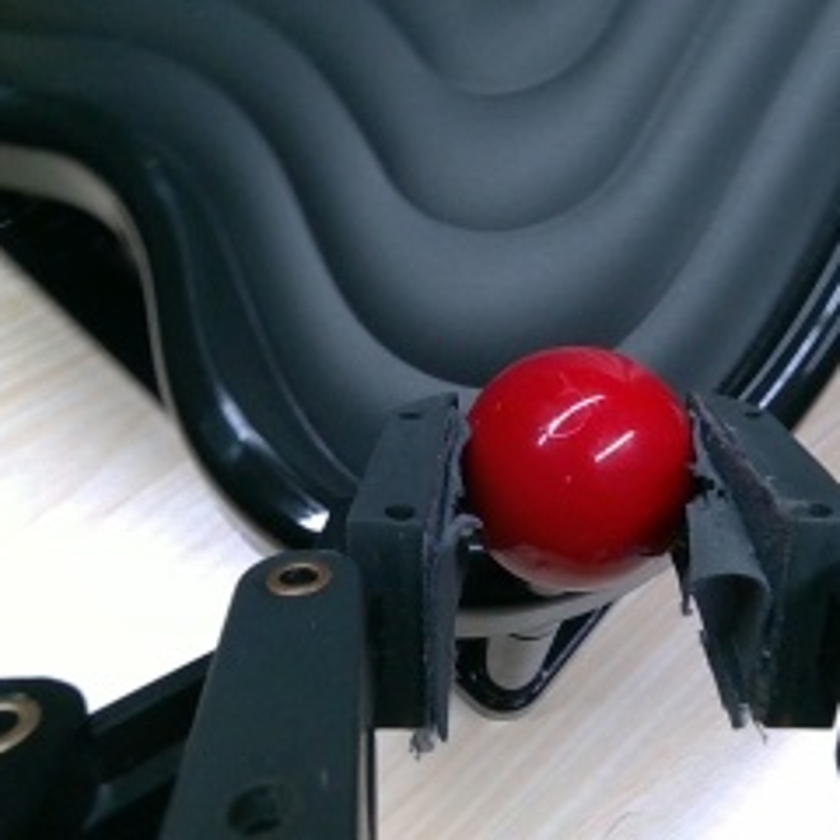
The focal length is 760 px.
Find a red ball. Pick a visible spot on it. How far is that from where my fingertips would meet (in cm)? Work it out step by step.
Where the fingertips would meet: at (570, 470), depth ≈ 11.4 cm
Red ball: at (579, 467), depth ≈ 8.9 cm
Forward = object depth - fingertip depth = 8.9 - 11.4 = -2.5 cm
Right of the fingertips ≈ -0.1 cm
Down from the fingertips ≈ -0.2 cm
Total distance = √(forward² + right² + down²) = √((-2.5)² + (-0.1)² + (-0.2)²) = 2.5 cm
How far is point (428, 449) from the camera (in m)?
0.089
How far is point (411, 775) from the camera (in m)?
0.207
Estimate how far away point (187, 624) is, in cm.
22.3
